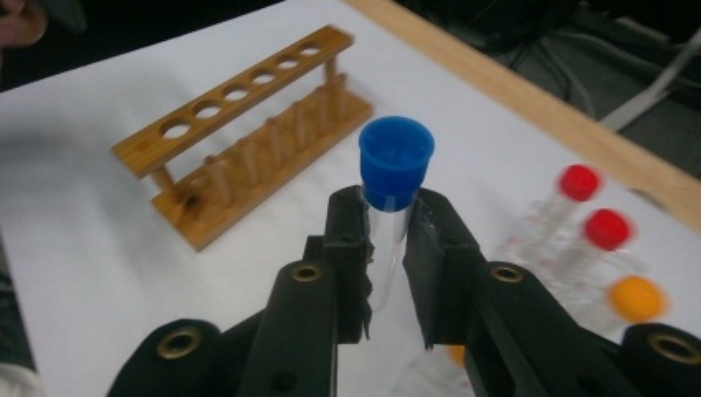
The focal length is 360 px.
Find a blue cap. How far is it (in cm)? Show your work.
Position in the image: (397, 144)
Edges: (361, 163), (427, 163)
Span in the image = 427 - 361 = 66 px
Physical span ≈ 1.3 cm
Distance from the camera = focal length * physical span / span in the image = 360 * 1.3 / 66 = 7.1 cm
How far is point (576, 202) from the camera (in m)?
0.207
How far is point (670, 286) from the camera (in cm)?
30.0
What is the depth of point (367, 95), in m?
0.438
